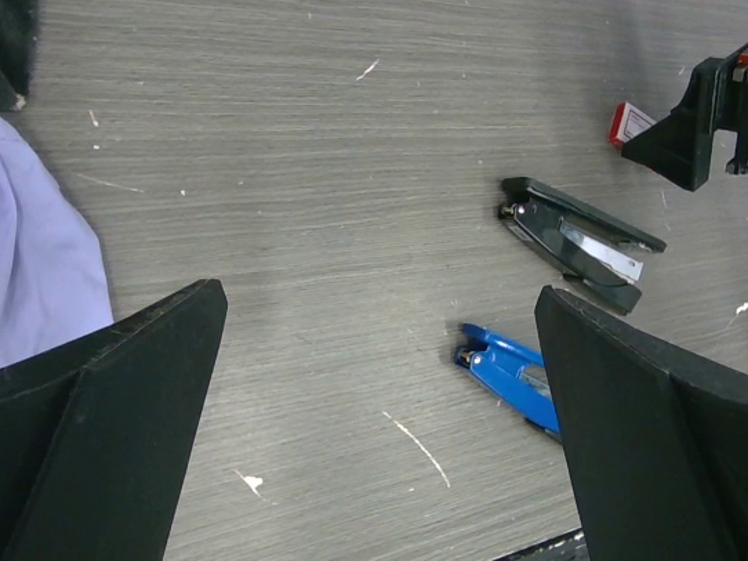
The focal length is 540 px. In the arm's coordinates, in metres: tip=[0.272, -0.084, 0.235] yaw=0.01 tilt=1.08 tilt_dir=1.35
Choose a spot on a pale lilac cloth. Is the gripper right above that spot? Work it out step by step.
Pale lilac cloth: pixel (25, 283)
Spot straight below the gripper: (247, 305)
Gap right in the picture: about -0.122 m
Gap up in the picture: about 0.008 m
Picture right, in the arm's axes = (cos(yaw), sin(yaw)) = (cos(0.01), sin(0.01)) = (1.000, 0.010)
Picture up, in the arm's axes = (-sin(yaw), cos(yaw)) = (-0.010, 1.000)
Move = gap right * picture right + gap up * picture up = -0.122 * (1.000, 0.010) + 0.008 * (-0.010, 1.000) = (-0.122, 0.007) m
Target = tip + move = (0.272, -0.084) + (-0.122, 0.007) = (0.150, -0.077) m
Distance to move = sqrt((-0.122)^2 + 0.007^2) = 0.122 m
Lined up (within 0.02 m)? 0.122 >= 0.02, so no
